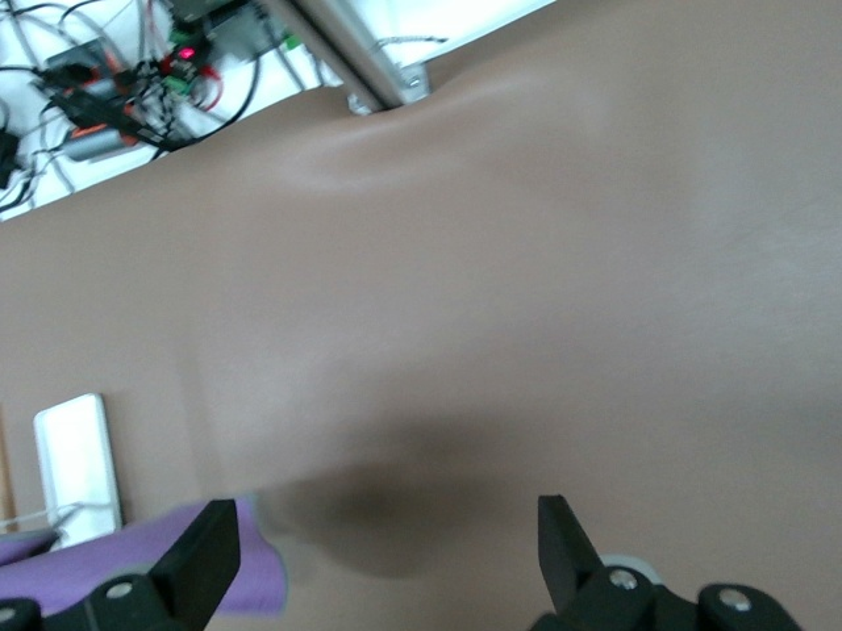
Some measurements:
I need to know whether the purple towel located at (57, 579) is less than 0.5 m from the hand's fingertips. Write 1 for yes and 0 for no.
=> 1
